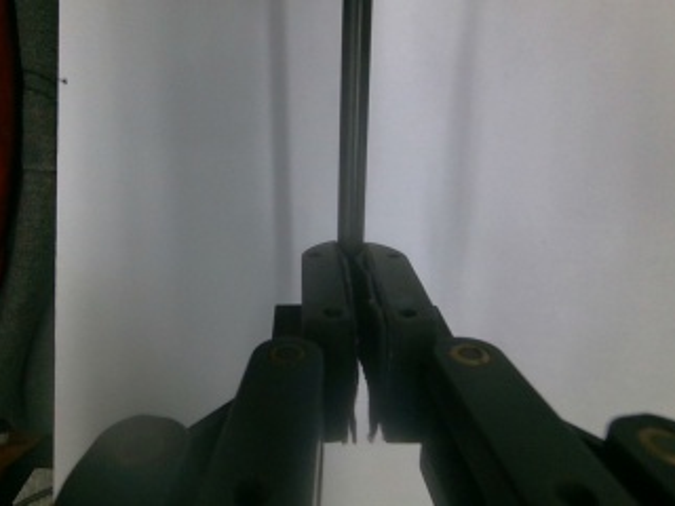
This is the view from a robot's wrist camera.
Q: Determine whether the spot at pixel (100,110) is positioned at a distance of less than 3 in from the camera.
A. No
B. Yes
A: A
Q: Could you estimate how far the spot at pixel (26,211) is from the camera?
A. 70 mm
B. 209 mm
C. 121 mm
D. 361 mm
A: B
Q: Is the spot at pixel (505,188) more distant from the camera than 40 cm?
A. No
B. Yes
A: A
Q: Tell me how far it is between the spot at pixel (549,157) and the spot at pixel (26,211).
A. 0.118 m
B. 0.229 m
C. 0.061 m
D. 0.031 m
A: B
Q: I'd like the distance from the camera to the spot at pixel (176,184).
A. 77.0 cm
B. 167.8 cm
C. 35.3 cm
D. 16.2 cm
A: D
